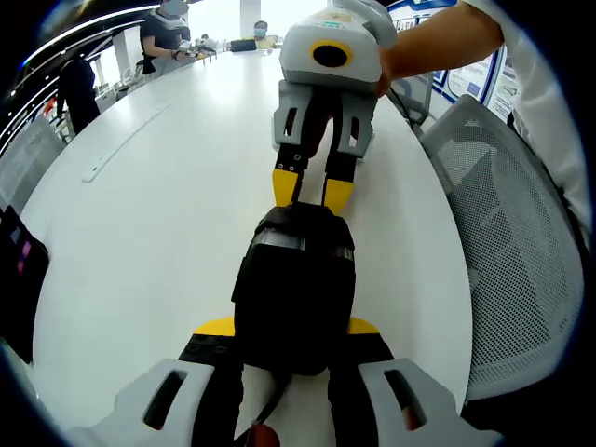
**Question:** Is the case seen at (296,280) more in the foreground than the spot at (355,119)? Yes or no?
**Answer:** yes

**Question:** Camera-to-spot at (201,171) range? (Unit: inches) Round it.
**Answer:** About 9 inches from the camera.

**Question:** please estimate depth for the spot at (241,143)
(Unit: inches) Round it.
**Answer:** About 10 inches from the camera.

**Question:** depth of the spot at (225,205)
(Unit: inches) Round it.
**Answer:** Looks like 8 inches.

